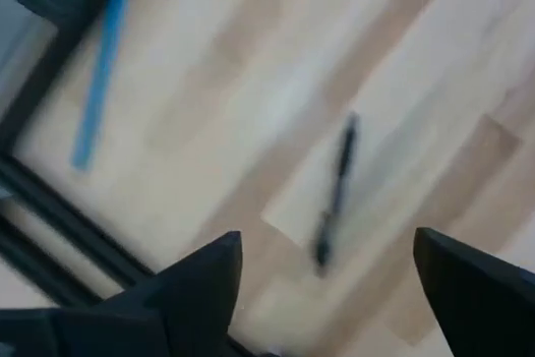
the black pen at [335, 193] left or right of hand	right
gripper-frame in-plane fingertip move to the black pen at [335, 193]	right by 23 mm; down by 48 mm
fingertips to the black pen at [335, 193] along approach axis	169 mm
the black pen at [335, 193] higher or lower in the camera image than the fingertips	higher
